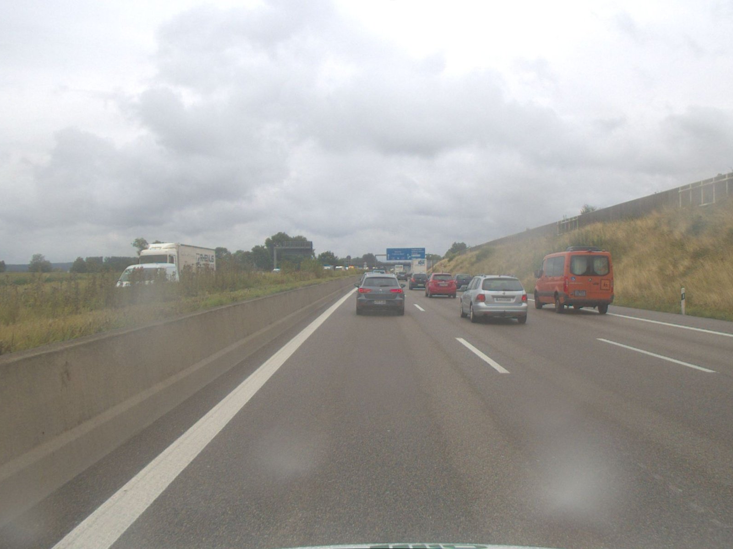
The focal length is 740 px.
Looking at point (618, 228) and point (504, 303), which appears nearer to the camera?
point (504, 303)

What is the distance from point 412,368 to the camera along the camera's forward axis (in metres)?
11.8

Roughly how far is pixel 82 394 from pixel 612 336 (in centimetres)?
1472

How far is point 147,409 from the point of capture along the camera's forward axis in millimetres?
7224

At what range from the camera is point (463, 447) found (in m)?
6.45

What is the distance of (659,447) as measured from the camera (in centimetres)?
665

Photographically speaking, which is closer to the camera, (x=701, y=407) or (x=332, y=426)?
(x=332, y=426)

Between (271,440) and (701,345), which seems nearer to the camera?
(271,440)

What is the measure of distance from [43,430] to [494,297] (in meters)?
17.2

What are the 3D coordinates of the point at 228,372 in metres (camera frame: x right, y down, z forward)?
(-2.04, 1.38, 11.04)

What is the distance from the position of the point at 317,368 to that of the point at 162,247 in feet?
174

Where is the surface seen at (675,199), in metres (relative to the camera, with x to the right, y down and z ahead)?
(26.14, -6.09, 61.89)

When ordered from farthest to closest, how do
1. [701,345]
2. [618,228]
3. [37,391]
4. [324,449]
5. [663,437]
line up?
1. [618,228]
2. [701,345]
3. [663,437]
4. [324,449]
5. [37,391]

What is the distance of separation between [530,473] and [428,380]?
4.84 m

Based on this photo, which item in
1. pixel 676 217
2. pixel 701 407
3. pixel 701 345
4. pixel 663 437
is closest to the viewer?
pixel 663 437

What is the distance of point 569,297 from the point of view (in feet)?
90.4

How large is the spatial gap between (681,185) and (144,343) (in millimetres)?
59961

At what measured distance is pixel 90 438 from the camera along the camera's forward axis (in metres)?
5.79

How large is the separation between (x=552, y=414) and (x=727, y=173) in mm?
50435

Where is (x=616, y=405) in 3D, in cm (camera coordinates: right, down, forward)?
(298, 148, 873)

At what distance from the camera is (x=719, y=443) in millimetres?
6718

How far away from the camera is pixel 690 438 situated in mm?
6935

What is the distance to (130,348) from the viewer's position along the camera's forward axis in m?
7.09
